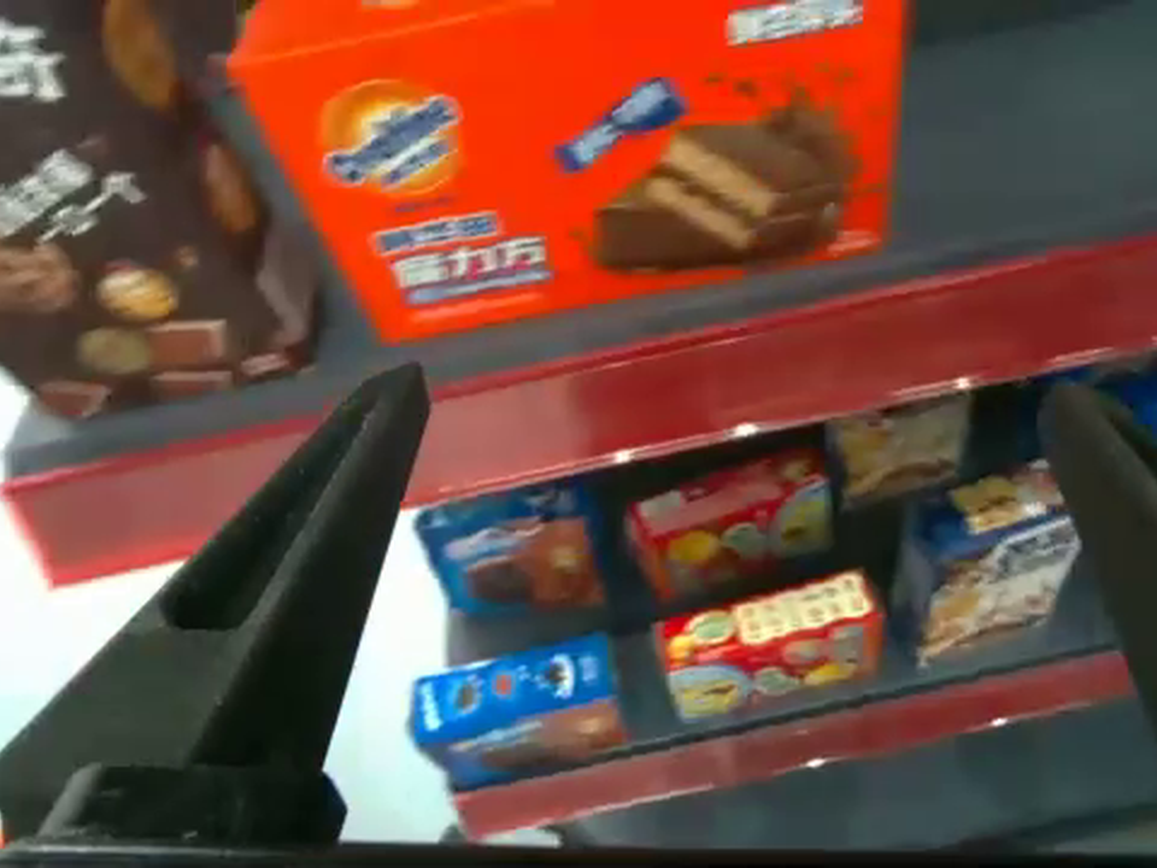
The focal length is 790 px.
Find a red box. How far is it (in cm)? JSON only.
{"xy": [714, 529], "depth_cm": 59.9}
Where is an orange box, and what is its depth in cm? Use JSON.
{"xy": [555, 155], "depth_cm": 22.1}
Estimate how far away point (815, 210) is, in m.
0.25
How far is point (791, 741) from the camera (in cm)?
57.8
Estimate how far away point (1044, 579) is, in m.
0.55
